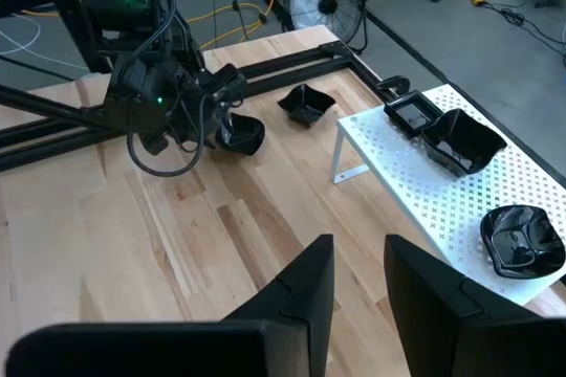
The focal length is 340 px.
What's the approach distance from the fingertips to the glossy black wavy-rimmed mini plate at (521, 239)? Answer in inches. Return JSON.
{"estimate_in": 9}
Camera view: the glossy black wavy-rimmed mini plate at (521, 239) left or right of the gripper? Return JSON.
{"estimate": "right"}
